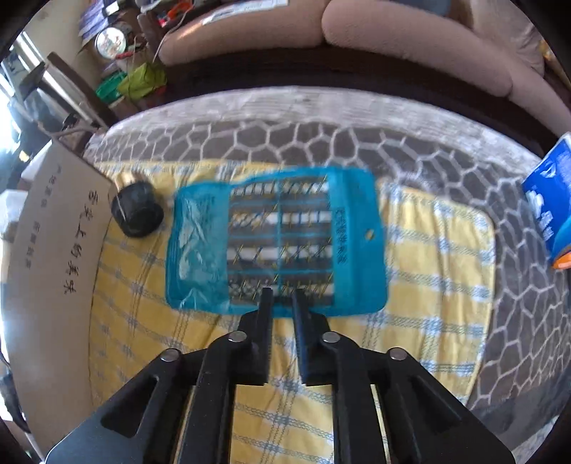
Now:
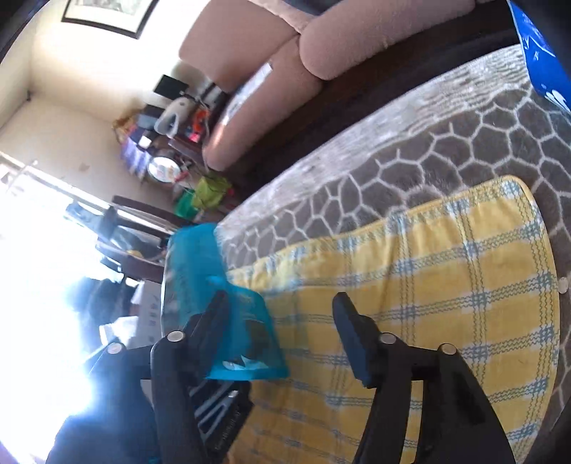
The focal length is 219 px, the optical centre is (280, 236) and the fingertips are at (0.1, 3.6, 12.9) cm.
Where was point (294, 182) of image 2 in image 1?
[280, 102]
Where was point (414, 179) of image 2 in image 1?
[412, 168]
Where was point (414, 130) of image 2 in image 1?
[423, 132]
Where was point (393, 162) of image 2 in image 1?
[397, 144]
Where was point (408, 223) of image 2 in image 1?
[402, 198]
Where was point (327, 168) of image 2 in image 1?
[325, 109]
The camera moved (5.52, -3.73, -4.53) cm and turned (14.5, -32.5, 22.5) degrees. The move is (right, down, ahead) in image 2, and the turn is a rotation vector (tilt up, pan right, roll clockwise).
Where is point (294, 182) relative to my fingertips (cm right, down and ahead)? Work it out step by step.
In image 1: (280, 102)
Lens distortion: too large to triangulate
Depth ≈ 25.9 cm
Right of the camera ≈ 1.7 cm
Down from the camera ≈ -6.6 cm
From the fingertips = (right, down, depth) - fingertips = (1.7, -6.6, 25.9) - (0.1, 3.6, 12.9) = (1.6, -10.2, 13.0) cm
Is that point where the fingertips would close? no
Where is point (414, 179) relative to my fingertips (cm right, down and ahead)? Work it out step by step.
In image 1: (412, 168)
Lens distortion: noticeable, but triangulation still works here
With the camera's turn undone = (412, 168) rotated by (-14.5, 32.5, -22.5) degrees = (603, 95)
Parallax in x = 603 - 414 = 189 px
Pixels from centre = 603 - 280 = 323 px
Depth = (focal length · move right - pixels from centre · move ahead) / parallax = (219 · 5.52 - 323 · (-4.53)) / 189 = (1208.88 - (-1463.19)) / 189 = 2672.07 / 189 = 14.1 cm
Right of the camera ≈ 10.2 cm
Down from the camera ≈ -4.4 cm
From the fingertips = (right, down, depth) - fingertips = (10.2, -4.4, 14.1) - (0.1, 3.6, 12.9) = (10.1, -8.0, 1.2) cm
Is that point where the fingertips would close? no
